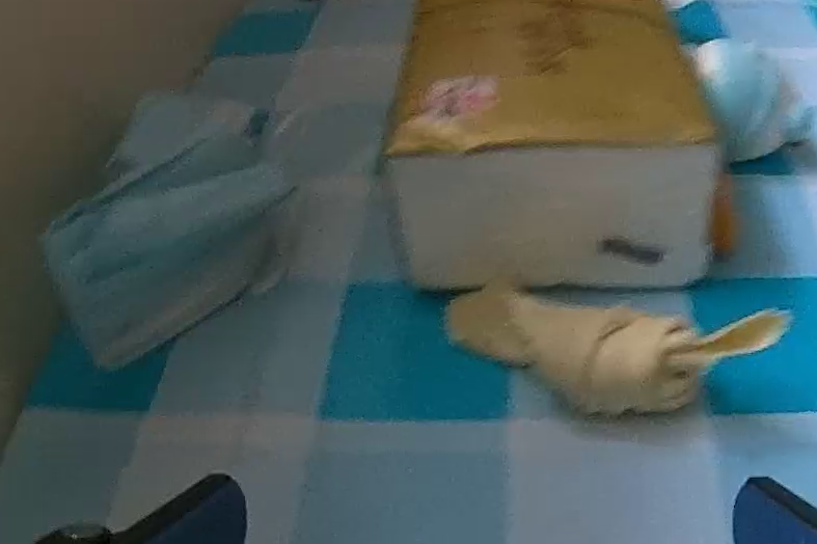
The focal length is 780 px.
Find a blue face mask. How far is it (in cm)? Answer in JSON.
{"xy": [178, 234], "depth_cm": 22.3}
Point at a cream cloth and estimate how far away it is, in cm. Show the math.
Position in the image: (610, 359)
Edge pixels: (610, 414), (619, 308)
Size in the image = sqrt((619 - 610)^2 + (414 - 308)^2) = 106 px
Actual size: about 2.9 cm
Distance = focal length * actual size / size in the image = 780 * 2.9 / 106 = 21.3 cm
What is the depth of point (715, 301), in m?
0.246
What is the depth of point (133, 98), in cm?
31.5
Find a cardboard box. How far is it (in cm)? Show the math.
Position in the image: (552, 135)
Edge pixels: (389, 127), (714, 126)
Size in the image = sqrt((714 - 389)^2 + (127 - 126)^2) = 325 px
Actual size: about 9.4 cm
Distance = focal length * actual size / size in the image = 780 * 9.4 / 325 = 22.6 cm
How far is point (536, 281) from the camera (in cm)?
24.7
